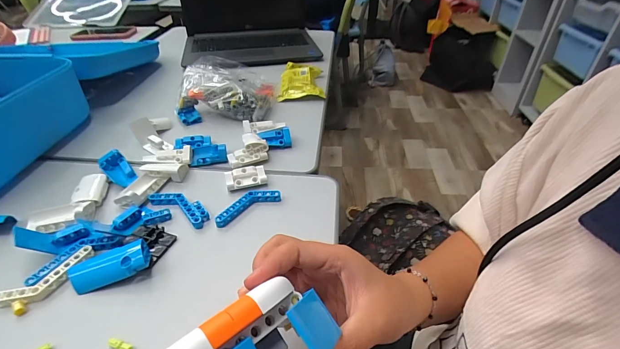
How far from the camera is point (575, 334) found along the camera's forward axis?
0.189 m

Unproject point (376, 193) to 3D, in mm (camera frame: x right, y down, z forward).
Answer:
(280, 78, 1376)

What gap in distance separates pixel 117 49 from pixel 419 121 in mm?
1396

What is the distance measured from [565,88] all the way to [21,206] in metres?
1.840

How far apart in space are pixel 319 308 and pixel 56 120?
549 millimetres

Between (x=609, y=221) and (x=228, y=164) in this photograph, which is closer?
(x=609, y=221)

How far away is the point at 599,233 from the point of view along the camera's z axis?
0.583 feet

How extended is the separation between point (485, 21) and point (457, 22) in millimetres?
150

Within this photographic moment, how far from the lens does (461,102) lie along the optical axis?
5.967 ft

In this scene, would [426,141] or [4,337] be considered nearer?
[4,337]

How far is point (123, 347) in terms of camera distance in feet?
0.820

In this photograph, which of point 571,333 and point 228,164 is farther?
point 228,164

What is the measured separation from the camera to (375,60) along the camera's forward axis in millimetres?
2045

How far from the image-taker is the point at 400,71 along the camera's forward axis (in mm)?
2082

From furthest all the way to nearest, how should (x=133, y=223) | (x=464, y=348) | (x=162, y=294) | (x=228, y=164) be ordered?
(x=228, y=164) > (x=133, y=223) > (x=162, y=294) > (x=464, y=348)

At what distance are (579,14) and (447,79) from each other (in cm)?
66.6

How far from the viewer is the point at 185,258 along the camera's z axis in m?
0.327

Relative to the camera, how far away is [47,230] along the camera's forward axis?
0.341m

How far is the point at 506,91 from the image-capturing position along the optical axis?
172.8 cm

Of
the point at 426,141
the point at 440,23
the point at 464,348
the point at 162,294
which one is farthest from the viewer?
the point at 440,23

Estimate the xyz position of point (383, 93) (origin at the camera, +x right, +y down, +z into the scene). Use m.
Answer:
(0.437, -0.482, 1.966)

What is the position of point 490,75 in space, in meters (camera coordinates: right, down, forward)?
(1.005, -0.548, 1.845)

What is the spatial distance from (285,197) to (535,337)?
0.878ft
